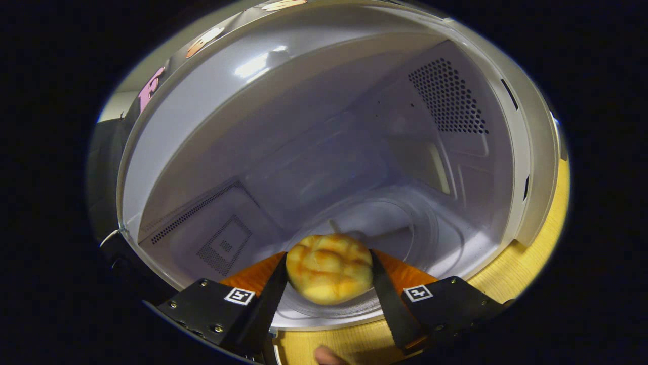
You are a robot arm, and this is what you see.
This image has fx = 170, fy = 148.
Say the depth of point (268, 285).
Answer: Depth: 8.3 cm.
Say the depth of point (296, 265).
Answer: Depth: 11.4 cm.
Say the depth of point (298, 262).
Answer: Depth: 11.5 cm.
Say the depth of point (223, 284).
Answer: Depth: 6.5 cm.
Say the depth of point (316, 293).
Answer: Depth: 9.4 cm.
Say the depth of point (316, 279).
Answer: Depth: 10.0 cm.
